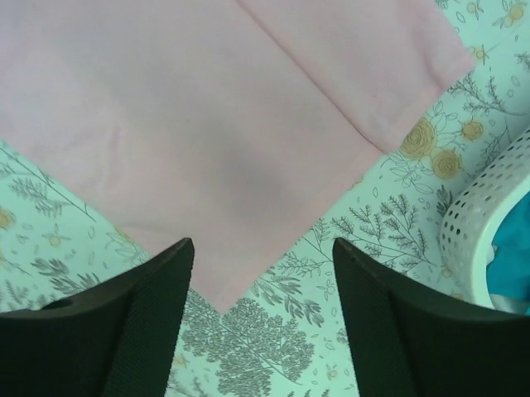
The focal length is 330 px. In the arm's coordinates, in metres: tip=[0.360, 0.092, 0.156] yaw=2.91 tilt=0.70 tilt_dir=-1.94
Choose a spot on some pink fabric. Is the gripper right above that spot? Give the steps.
Pink fabric: at (214, 121)
Going straight down, the gripper lands at: (246, 194)
Error right in the picture ≈ -0.028 m
Error up in the picture ≈ 0.064 m
Picture right, in the arm's axes = (cos(yaw), sin(yaw)) = (cos(2.91), sin(2.91)) = (-0.973, 0.230)
Picture up, in the arm's axes = (-sin(yaw), cos(yaw)) = (-0.230, -0.973)
Move = error right · picture right + error up · picture up = -0.028 · (-0.973, 0.230) + 0.064 · (-0.230, -0.973) = (0.013, -0.069) m
Goal = tip + move = (0.360, 0.092) + (0.013, -0.069) = (0.373, 0.023) m
Distance to move = √(0.013² + (-0.069)²) = 0.070 m
Lined up (within 0.02 m)? 0.070 ≥ 0.02, so no
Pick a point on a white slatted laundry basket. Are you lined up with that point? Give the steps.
White slatted laundry basket: at (474, 218)
Going straight down, the gripper lands at: (246, 194)
Error right in the picture ≈ 0.178 m
Error up in the picture ≈ -0.014 m
Picture right, in the arm's axes = (cos(yaw), sin(yaw)) = (cos(2.91), sin(2.91)) = (-0.973, 0.230)
Picture up, in the arm's axes = (-sin(yaw), cos(yaw)) = (-0.230, -0.973)
Move = error right · picture right + error up · picture up = 0.178 · (-0.973, 0.230) + (-0.014) · (-0.230, -0.973) = (-0.170, 0.055) m
Goal = tip + move = (0.360, 0.092) + (-0.170, 0.055) = (0.190, 0.147) m
Distance to move = √((-0.170)² + 0.055²) = 0.179 m
Lined up (within 0.02 m)? 0.179 ≥ 0.02, so no
